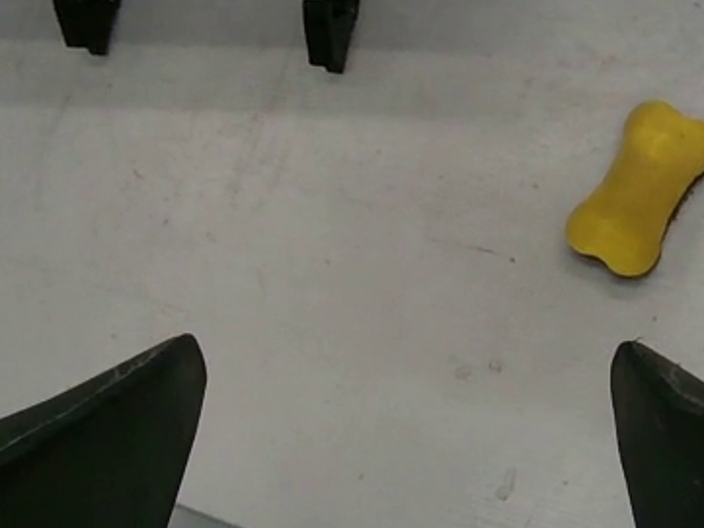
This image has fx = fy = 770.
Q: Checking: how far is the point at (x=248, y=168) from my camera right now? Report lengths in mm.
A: 401
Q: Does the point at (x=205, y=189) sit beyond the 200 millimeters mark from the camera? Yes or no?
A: Yes.
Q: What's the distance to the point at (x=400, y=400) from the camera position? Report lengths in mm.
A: 352
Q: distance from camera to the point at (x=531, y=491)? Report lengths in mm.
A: 324
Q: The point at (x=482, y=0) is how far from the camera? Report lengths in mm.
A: 365
